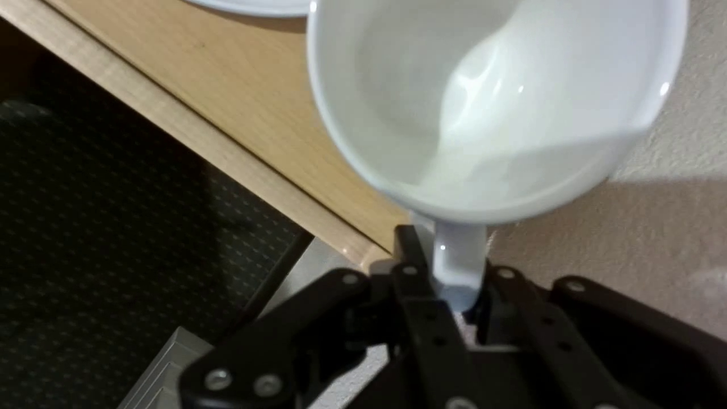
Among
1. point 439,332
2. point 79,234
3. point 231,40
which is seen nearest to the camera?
point 439,332

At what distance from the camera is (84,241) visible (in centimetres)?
84.0

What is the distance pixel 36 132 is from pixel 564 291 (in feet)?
3.166

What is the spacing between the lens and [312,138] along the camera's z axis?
23.1 cm

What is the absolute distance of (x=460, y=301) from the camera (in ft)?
0.445

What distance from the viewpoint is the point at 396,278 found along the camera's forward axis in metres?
0.123

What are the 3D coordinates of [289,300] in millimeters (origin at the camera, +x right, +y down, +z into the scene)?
(-19, 25, 109)

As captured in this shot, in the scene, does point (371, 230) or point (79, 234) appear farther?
point (79, 234)

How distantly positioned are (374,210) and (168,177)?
0.752 meters

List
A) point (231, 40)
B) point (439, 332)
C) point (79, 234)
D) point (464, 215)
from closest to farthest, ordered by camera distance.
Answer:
point (439, 332), point (464, 215), point (231, 40), point (79, 234)

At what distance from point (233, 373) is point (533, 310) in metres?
0.070

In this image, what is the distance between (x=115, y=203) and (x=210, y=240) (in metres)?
0.198

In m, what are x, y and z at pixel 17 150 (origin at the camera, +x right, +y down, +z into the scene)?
(-0.648, -0.105, 0.783)

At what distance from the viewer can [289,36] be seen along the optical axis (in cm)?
21.7

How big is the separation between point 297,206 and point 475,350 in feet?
0.536

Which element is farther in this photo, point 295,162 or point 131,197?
point 131,197

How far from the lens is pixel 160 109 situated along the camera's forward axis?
0.713 ft

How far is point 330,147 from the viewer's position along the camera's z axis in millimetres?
234

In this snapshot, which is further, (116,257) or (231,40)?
(116,257)

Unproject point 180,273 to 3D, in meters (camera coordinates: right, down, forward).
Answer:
(-0.397, 0.145, 0.905)

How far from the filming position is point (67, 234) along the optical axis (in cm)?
82.9

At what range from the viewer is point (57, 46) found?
0.205 metres

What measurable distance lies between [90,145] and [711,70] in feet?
3.103
